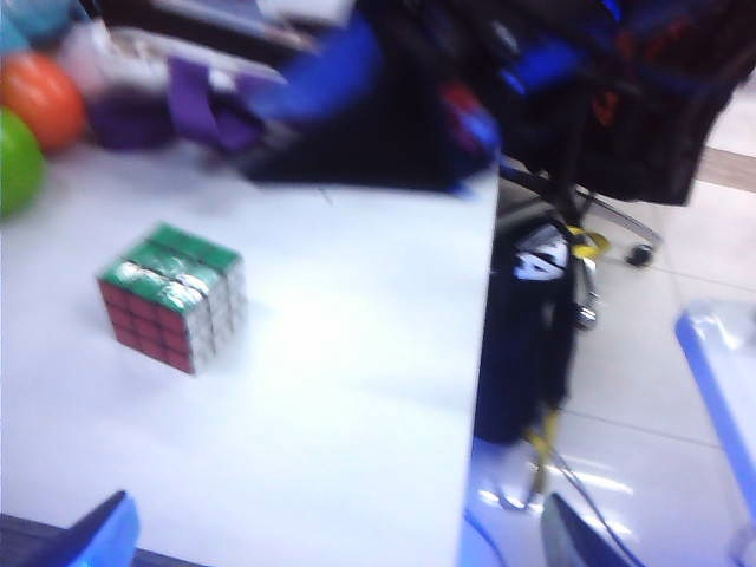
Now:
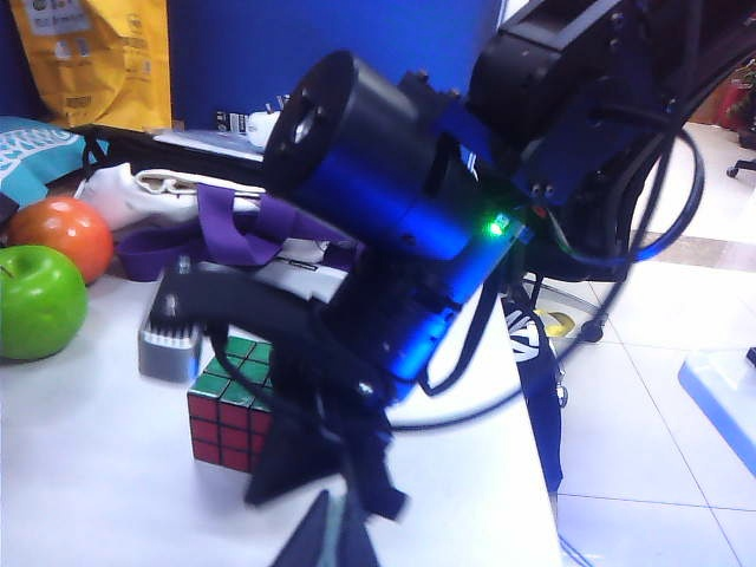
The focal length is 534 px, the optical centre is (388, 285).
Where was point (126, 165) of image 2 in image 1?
[101, 23]
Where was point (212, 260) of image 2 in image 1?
[183, 138]
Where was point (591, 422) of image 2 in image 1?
[616, 348]
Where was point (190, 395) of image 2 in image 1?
[103, 282]
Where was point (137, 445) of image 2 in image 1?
[66, 321]
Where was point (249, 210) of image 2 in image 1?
[228, 90]
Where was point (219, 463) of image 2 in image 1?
[139, 350]
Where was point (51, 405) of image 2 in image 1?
out of view
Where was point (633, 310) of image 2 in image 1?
[695, 238]
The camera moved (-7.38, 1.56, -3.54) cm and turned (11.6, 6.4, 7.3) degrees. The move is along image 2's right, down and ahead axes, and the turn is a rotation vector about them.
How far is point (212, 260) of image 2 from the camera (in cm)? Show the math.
Same point in image 1: (183, 138)
Lens distortion: small
Corrected for the turn = (183, 138) rotated by (-11.6, -6.4, -7.3) degrees = (108, 276)
Shift in x = 108 - 212 = -104 px
Pixels from centre = 108 - 388 = -280 px
Depth = (focal length * move right - pixels from centre * move ahead) / shift = (534 * (-7.38) - (-280) * (-3.54)) / (-104) = (-3940.92 - 991.2) / (-104) = -4932.12 / (-104) = 47.4 cm
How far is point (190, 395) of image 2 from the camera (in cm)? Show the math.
Same point in image 1: (103, 282)
Lens distortion: small
Corrected for the turn = (103, 282) rotated by (-11.6, -6.4, -7.3) degrees = (21, 440)
Shift in x = 21 - 190 = -169 px
Pixels from centre = 21 - 388 = -367 px
Depth = (focal length * move right - pixels from centre * move ahead) / shift = (534 * (-7.38) - (-367) * (-3.54)) / (-169) = (-3940.92 - 1299.18) / (-169) = -5240.1 / (-169) = 31.0 cm
